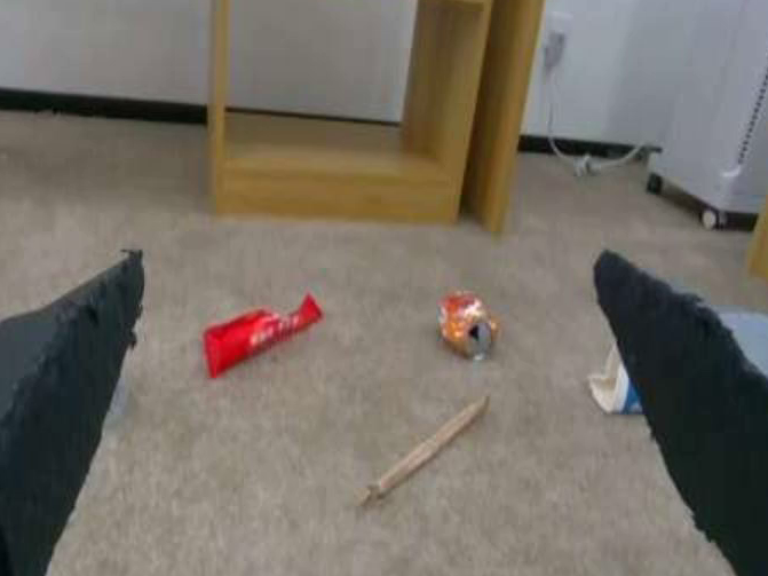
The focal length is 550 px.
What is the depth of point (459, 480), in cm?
67.3
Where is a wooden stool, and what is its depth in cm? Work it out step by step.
Position in the image: (301, 166)
Opposite edges: (212, 53), (481, 68)
Span in the image = sqrt((481 - 212)**2 + (68 - 53)**2) = 269 px
True span ~ 58.6 cm
Depth = focal length * true span / span in the image = 550 * 58.6 / 269 = 119.8 cm
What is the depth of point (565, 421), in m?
0.79
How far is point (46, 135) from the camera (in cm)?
144.3
